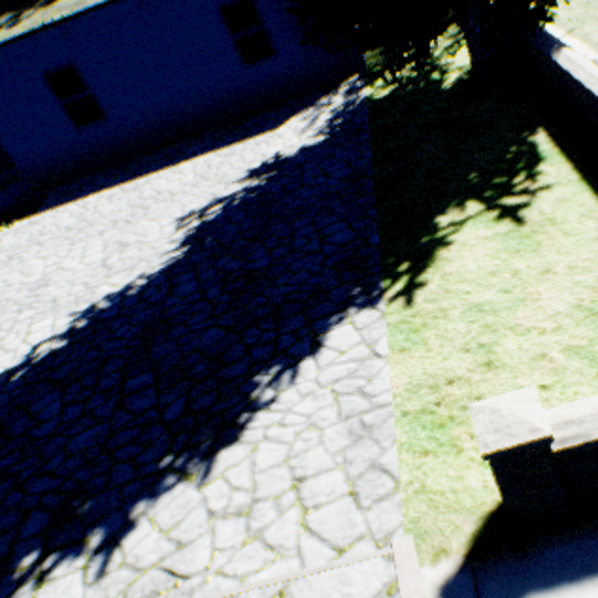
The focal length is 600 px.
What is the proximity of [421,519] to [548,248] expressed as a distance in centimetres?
370

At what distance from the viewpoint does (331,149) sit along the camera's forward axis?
12.4 meters

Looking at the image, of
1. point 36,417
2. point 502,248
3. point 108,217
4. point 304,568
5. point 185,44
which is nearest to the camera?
point 304,568

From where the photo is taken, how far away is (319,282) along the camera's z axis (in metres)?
8.13

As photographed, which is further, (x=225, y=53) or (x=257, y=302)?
(x=225, y=53)

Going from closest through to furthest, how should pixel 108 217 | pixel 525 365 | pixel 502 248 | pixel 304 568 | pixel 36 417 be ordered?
pixel 304 568
pixel 525 365
pixel 502 248
pixel 36 417
pixel 108 217

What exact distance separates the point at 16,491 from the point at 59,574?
1.68 metres

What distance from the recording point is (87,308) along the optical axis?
1052 cm

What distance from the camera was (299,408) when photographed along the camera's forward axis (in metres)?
6.14

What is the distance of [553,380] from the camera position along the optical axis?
16.2ft

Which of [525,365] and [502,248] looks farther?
[502,248]

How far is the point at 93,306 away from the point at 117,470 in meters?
4.45

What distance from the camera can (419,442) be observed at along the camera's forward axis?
5.04 m

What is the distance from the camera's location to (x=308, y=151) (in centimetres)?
1282

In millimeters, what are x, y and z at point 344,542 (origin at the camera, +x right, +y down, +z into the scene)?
(360, 1889, 4546)

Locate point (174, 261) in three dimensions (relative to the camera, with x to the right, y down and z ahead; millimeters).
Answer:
(-1960, -579, 10742)

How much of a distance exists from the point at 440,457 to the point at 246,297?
4.44 m

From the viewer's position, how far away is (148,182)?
50.9 feet

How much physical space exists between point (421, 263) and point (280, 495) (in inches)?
139

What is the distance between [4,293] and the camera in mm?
12748

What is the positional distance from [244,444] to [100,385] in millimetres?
2921

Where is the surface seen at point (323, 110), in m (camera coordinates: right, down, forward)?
(0.71, -4.44, 14.97)

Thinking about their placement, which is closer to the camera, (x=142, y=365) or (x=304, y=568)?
(x=304, y=568)
